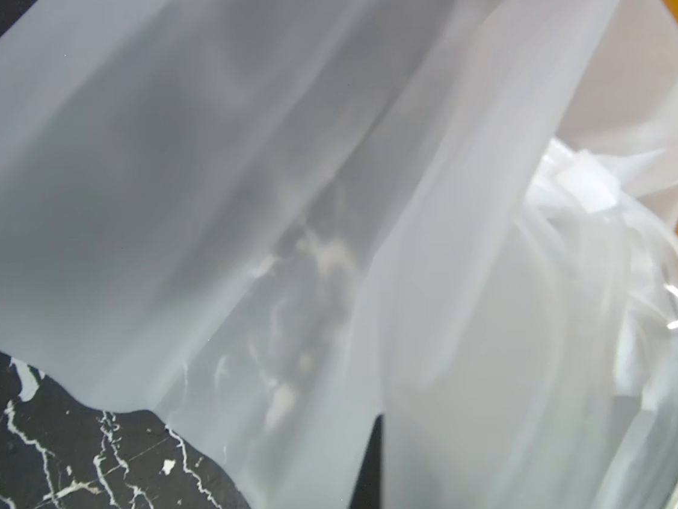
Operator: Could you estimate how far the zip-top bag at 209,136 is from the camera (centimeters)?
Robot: 18.8 cm
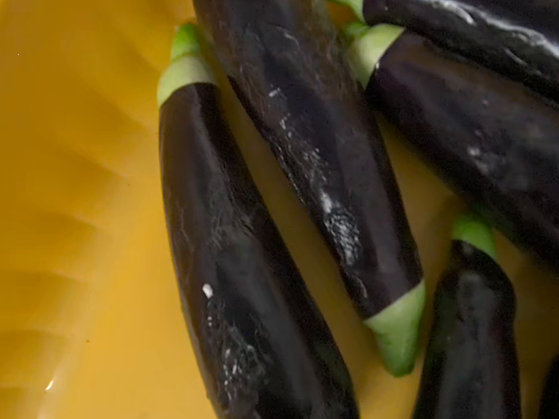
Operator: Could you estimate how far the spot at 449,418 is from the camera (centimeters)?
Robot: 10.9 cm
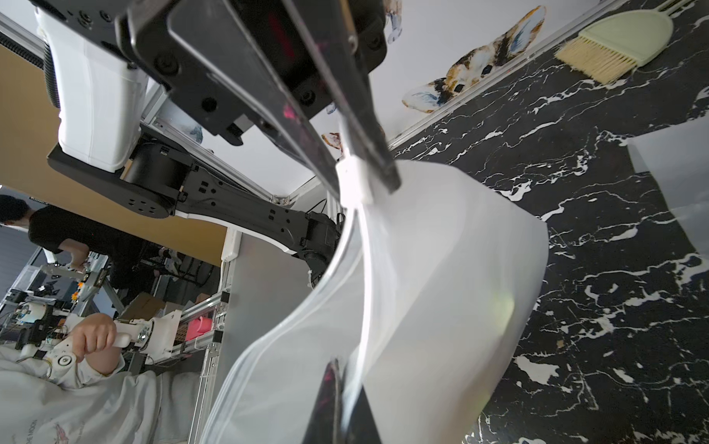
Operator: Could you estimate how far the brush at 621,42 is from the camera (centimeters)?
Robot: 41.5 cm
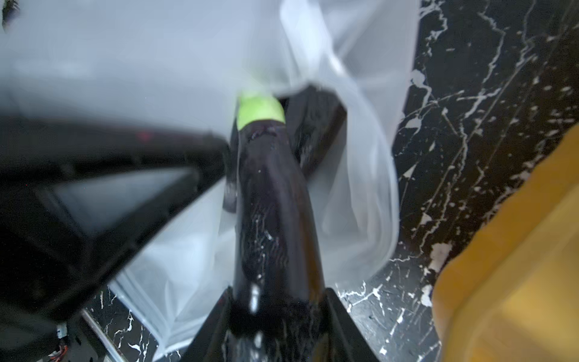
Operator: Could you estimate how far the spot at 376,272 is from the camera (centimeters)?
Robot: 15.4 cm
